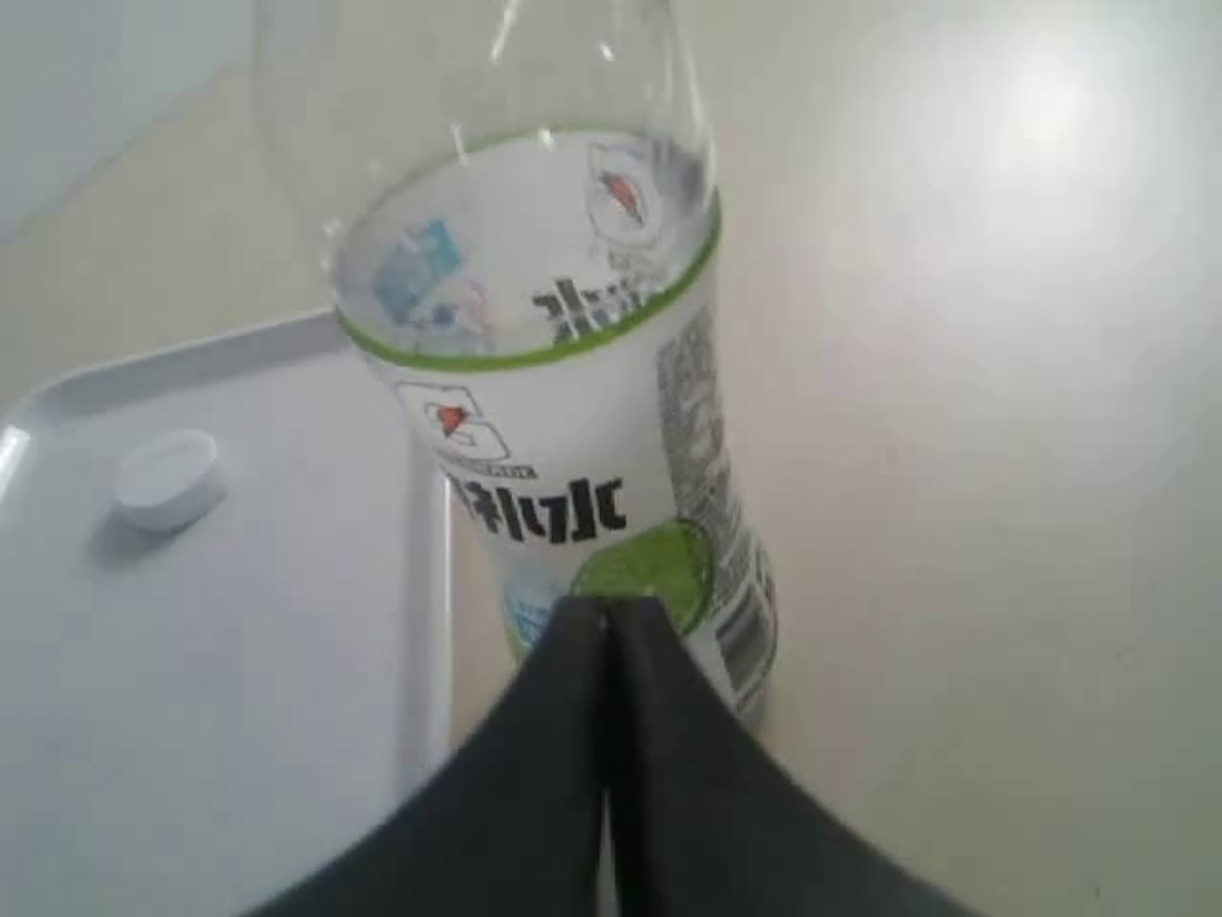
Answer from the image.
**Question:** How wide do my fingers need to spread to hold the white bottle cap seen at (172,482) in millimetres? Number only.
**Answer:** 39

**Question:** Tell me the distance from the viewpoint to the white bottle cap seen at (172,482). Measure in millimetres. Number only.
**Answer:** 351

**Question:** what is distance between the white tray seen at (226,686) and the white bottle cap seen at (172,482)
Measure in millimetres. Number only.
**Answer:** 92

